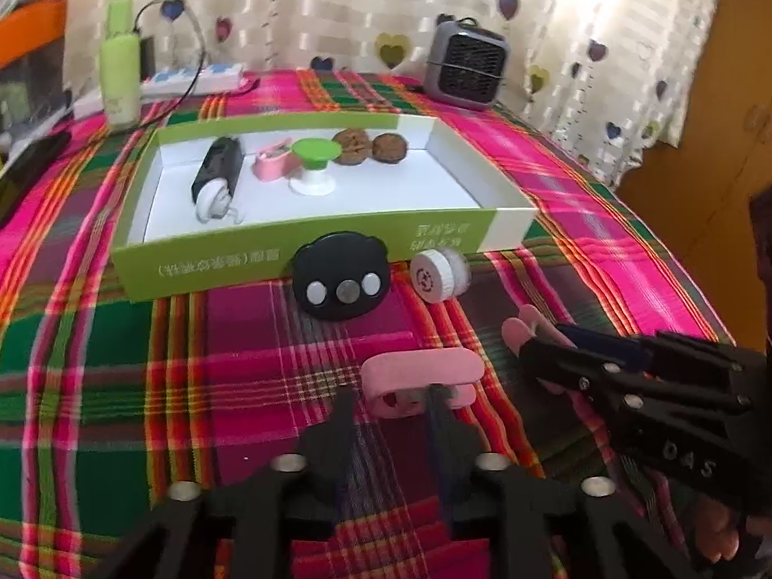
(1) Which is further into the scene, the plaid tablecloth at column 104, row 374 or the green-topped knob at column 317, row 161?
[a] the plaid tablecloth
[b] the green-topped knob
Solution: b
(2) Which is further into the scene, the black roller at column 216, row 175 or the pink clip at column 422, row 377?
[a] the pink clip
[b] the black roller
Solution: b
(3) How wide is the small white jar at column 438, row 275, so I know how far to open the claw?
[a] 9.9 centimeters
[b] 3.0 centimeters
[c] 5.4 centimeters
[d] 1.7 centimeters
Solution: b
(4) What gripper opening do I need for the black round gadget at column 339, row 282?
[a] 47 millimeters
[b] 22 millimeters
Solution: a
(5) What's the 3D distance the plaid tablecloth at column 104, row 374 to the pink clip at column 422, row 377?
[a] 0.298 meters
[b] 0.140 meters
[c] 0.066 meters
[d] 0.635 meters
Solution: b
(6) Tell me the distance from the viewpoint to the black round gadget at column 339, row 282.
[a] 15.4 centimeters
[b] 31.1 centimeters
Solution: a
